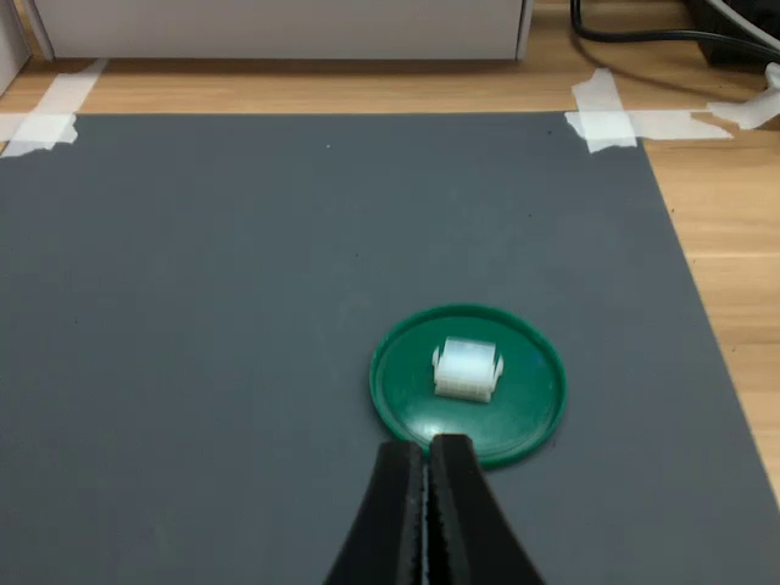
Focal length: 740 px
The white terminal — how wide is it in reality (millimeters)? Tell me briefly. Best guess: 30 mm.
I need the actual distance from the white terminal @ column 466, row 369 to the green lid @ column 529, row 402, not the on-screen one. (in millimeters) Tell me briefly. Estimated: 32 mm.
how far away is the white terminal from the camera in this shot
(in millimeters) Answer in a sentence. It's roughly 322 mm from the lens.
